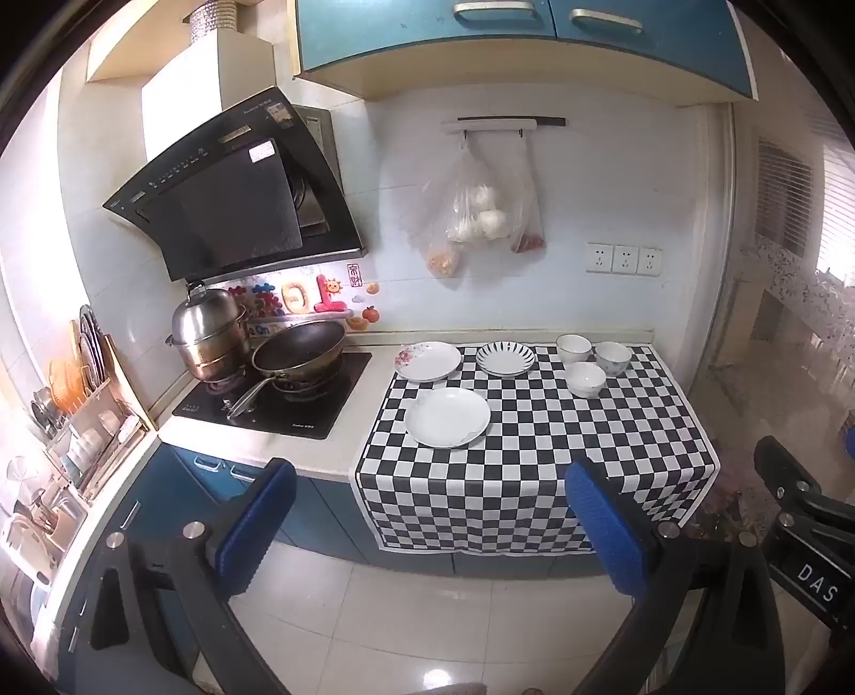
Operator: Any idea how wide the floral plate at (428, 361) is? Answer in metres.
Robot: 0.211
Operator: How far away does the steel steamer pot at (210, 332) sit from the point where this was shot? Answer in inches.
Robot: 35.4
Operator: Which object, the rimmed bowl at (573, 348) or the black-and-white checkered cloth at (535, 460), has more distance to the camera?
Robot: rimmed bowl
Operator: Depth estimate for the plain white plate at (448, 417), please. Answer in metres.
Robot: 0.845
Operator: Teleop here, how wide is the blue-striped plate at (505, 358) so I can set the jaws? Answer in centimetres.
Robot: 18.8
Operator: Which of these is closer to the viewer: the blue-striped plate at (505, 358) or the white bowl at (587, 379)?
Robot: white bowl
